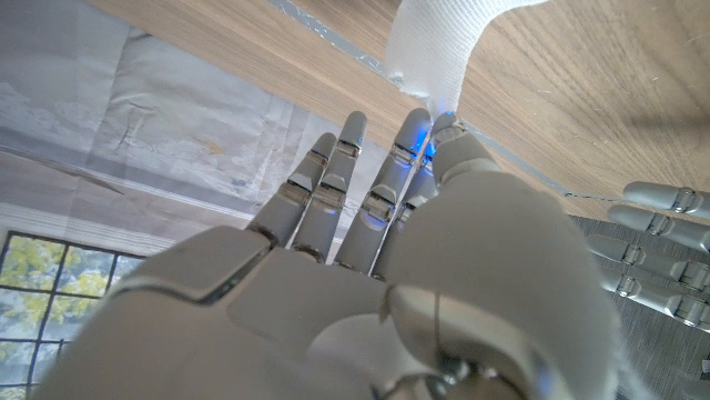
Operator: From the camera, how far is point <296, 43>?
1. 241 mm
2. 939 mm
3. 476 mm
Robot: 1
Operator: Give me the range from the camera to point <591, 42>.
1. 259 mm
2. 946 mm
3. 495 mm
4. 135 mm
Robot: 4
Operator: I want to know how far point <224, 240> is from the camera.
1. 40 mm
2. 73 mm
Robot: 2
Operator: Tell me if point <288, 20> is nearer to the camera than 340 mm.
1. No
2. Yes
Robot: 2
